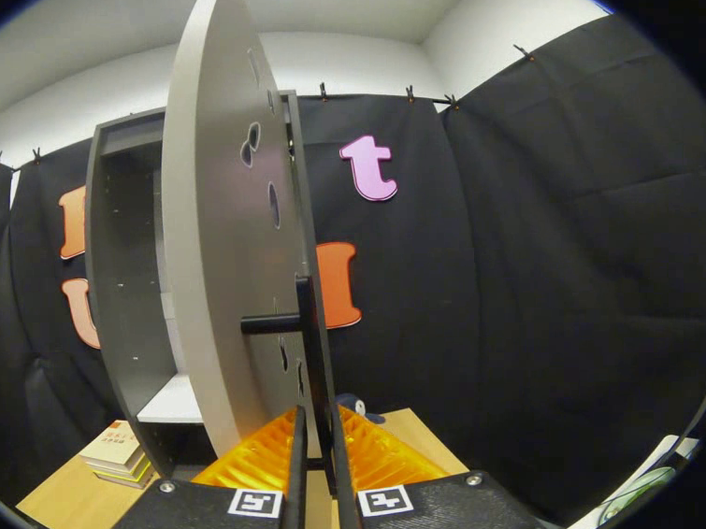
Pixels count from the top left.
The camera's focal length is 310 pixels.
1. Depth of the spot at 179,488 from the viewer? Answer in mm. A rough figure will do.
51
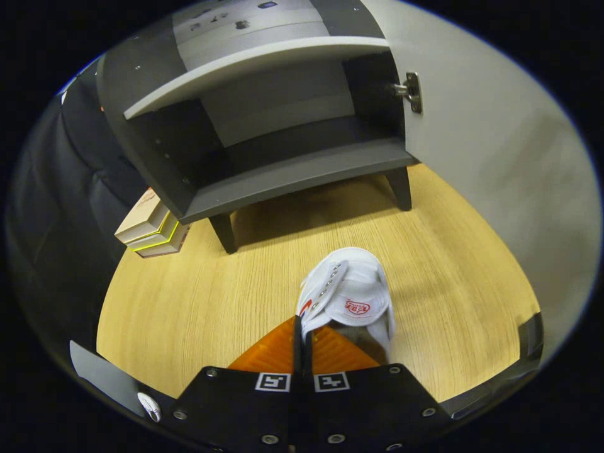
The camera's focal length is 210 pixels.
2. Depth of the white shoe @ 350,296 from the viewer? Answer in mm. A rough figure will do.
134
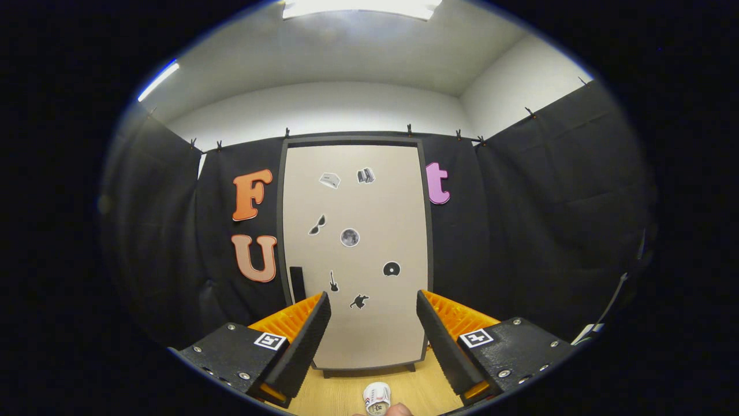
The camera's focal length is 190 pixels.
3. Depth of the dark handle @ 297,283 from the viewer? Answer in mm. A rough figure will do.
366
